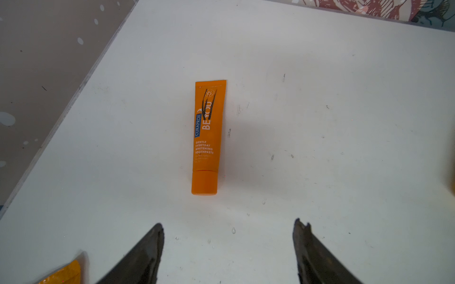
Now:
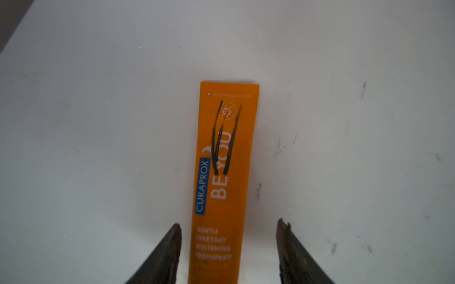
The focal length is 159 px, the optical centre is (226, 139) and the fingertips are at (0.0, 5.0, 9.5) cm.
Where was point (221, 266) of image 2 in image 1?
[208, 155]
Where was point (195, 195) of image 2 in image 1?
[194, 129]
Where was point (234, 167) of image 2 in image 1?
[213, 116]
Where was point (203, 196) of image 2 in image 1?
[198, 129]
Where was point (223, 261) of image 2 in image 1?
[209, 153]
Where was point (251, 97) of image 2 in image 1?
[222, 86]
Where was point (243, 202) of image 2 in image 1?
[219, 132]
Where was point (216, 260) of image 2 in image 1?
[205, 153]
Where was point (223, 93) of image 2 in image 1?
[207, 85]
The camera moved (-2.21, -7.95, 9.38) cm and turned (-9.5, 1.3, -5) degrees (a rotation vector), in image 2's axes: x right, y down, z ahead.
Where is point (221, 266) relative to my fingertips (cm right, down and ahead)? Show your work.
Same point in image 1: (208, 155)
Lens distortion: small
Corrected for the turn = (208, 155) rotated by (9.5, -1.3, 5) degrees = (204, 127)
Disparity in y = 127 - 266 = -139 px
Pixels from centre = 127 - 139 = -12 px
Depth = (focal length · move down - pixels from centre · move ahead) / disparity = (159 · (-7.95) - (-12) · 9.38) / (-139) = (-1264.05 - (-112.56)) / (-139) = -1151.49 / (-139) = 8.3 cm
Right of the camera ≈ -0.3 cm
Down from the camera ≈ 6.2 cm
Offset = (right, down, depth) - fingertips = (-0.3, 6.2, 8.3) - (0.0, 5.0, 9.5) = (-0.3, 1.2, -1.2) cm
Would the fingertips close on that exact spot? yes
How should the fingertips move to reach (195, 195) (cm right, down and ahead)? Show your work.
Same point in image 1: (194, 129)
Lens distortion: small
Corrected for the turn = (194, 129) rotated by (9.5, -1.3, 5) degrees = (192, 99)
Disparity in y = 99 - 195 = -96 px
Pixels from centre = 99 - 139 = -40 px
Depth = (focal length · move down - pixels from centre · move ahead) / disparity = (159 · (-7.95) - (-40) · 9.38) / (-96) = (-1264.05 - (-375.2)) / (-96) = -888.85 / (-96) = 9.3 cm
Right of the camera ≈ -1.8 cm
Down from the camera ≈ 3.0 cm
Offset = (right, down, depth) - fingertips = (-1.8, 3.0, 9.3) - (0.0, 5.0, 9.5) = (-1.8, -2.0, -0.2) cm
Would the fingertips close on that exact spot? no
